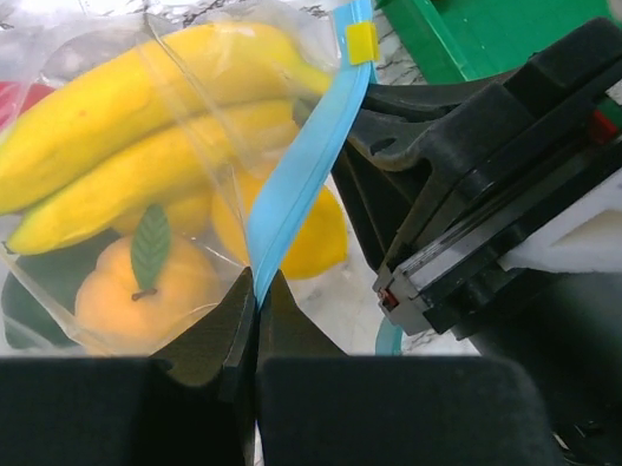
Along whichever side is longest, how long is the banana at [164, 165]? Answer in inches. 5.6 inches
I need the width of the banana at [164, 165]. Answer in inches. 1.1 inches
Distance between the banana at [164, 165] and the green tray at [476, 33] please
Answer in inches. 12.1 inches
Depth estimate for the green tray, please. Answer in inches. 15.0 inches
From this vantage point, how far off is the bag? Answer in inches. 7.9 inches
